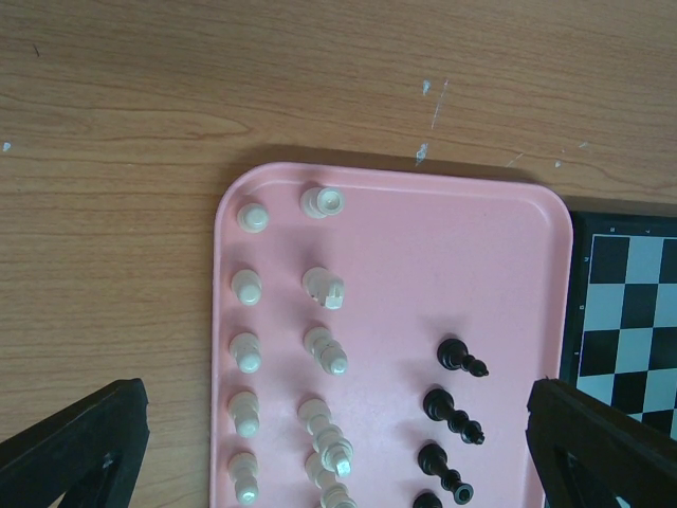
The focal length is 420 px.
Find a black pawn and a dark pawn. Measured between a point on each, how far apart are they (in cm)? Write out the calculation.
Black pawn: pixel (438, 402), depth ≈ 25.2 cm
Dark pawn: pixel (452, 351), depth ≈ 25.2 cm
Difference across the image ≈ 3.2 cm
Depth difference = 25.2 - 25.2 = 0.0 cm
Straight-line distance = √(difference across the image² + depth difference²) = √(3.2² + 0.0²) = 3.2 cm
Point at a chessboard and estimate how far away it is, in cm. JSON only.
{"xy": [619, 354], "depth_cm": 28.3}
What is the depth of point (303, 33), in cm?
21.5
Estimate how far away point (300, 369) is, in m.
0.23
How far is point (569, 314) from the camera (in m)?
0.27
